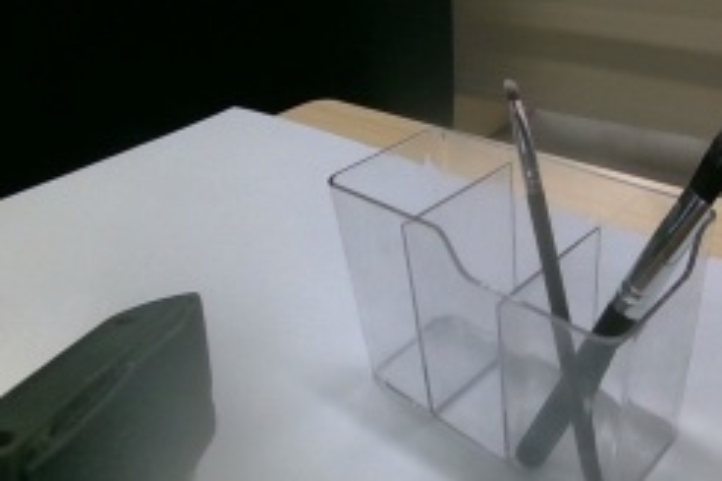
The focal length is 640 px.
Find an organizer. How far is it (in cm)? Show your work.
Location: (467, 337)
Opposite edges: (353, 275), (685, 368)
Apparent span = √((685 - 353)² + (368 - 275)²) = 345 px
True span ≈ 12.9 cm
Distance from the camera = focal length · true span / apparent span = 640 · 12.9 / 345 = 23.9 cm
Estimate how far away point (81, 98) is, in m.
0.813
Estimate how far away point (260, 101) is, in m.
1.026
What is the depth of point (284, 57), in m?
1.034
